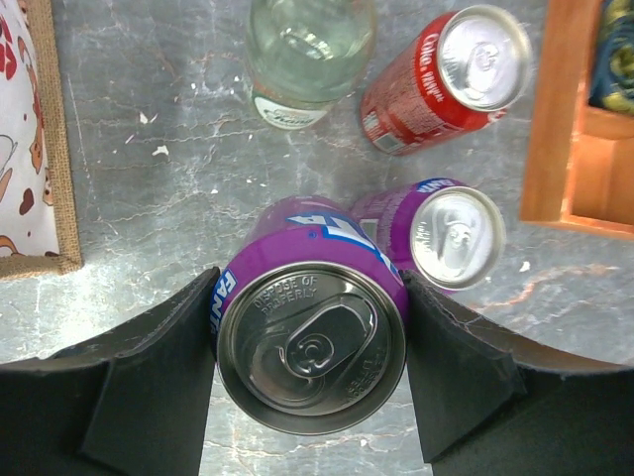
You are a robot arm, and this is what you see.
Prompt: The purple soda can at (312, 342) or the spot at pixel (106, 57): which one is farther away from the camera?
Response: The spot at pixel (106, 57).

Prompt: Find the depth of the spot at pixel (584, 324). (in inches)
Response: 14.0 inches.

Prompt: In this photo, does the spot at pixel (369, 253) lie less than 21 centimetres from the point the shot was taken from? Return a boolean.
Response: True

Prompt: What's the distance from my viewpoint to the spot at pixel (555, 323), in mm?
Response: 348 millimetres.

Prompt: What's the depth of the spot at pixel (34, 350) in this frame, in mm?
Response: 261 millimetres.

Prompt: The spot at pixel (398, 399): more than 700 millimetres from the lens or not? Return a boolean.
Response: False

